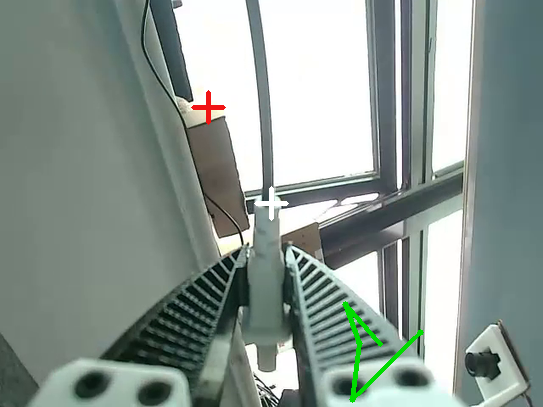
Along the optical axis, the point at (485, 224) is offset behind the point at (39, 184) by 6.2 inches.
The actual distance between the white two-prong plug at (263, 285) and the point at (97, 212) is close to 15.2 inches.
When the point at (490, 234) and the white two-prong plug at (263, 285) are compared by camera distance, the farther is the point at (490, 234).
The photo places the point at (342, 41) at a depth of 28.3 inches.
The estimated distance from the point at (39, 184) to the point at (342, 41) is 22.2 inches.
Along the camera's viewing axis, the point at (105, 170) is 17.1 inches out.
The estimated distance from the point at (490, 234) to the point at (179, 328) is 22.9 inches.
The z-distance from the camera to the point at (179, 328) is 3.6 inches.
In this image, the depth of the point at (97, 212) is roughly 17.6 inches.
